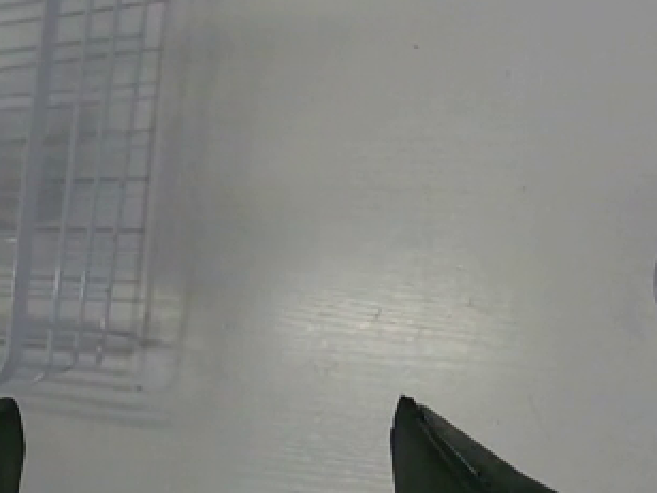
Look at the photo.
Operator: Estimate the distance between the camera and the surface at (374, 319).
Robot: Approx. 41.9 cm.
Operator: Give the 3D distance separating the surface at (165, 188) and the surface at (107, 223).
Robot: Approx. 4.3 cm.
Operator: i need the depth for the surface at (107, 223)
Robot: Approx. 49.1 cm.
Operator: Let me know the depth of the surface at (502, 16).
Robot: Approx. 42.7 cm.
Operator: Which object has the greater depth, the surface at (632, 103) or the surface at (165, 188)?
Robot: The surface at (165, 188).
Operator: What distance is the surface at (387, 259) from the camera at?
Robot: Approx. 42.3 cm.
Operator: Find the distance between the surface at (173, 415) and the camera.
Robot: Approx. 45.0 cm.
